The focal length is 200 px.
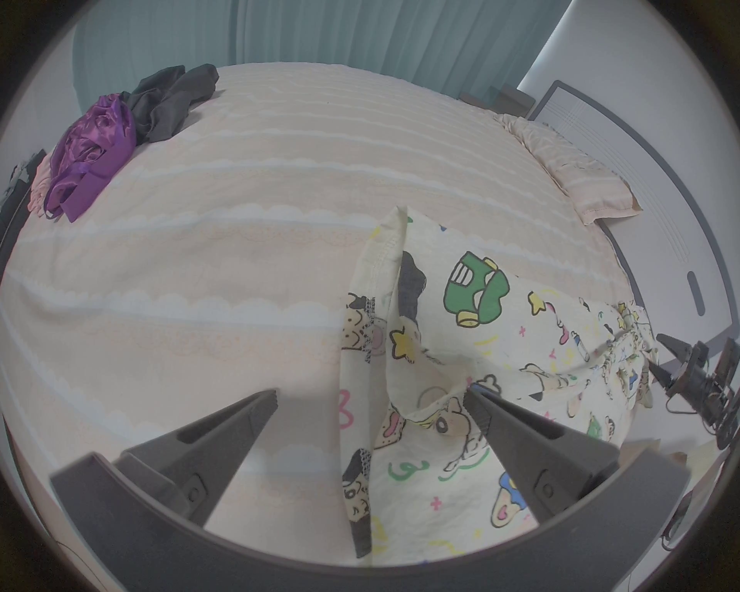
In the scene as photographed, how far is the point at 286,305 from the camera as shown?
0.110 metres

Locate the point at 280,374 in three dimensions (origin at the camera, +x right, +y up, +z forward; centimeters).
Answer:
(-4.6, -4.0, 9.4)

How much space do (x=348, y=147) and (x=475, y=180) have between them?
0.588ft

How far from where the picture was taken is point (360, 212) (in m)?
0.153

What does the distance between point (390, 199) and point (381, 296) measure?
98 millimetres

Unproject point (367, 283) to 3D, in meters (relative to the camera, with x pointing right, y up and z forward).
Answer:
(-0.001, 0.008, 0.127)

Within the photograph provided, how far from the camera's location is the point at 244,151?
162 mm

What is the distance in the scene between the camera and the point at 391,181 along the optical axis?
182mm

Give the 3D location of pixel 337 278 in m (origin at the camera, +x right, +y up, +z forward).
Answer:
(-0.020, 0.011, 0.124)

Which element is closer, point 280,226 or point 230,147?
point 280,226

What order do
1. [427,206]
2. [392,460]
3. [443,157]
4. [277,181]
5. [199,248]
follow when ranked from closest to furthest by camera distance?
[392,460], [199,248], [277,181], [427,206], [443,157]

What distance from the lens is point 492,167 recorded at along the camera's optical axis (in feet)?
0.953

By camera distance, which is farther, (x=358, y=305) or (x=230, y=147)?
(x=230, y=147)

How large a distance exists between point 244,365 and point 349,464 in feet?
0.243

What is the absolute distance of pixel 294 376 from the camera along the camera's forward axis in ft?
0.313

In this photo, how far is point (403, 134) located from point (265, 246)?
0.910 ft

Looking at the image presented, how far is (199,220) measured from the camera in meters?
0.118

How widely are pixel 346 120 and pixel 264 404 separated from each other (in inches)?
13.80

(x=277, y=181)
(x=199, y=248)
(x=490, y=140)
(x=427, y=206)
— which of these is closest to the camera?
(x=199, y=248)

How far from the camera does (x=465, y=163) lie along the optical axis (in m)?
0.257

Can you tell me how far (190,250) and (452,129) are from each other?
51.5cm

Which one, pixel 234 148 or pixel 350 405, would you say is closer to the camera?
pixel 350 405

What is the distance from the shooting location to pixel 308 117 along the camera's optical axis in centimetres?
22.1
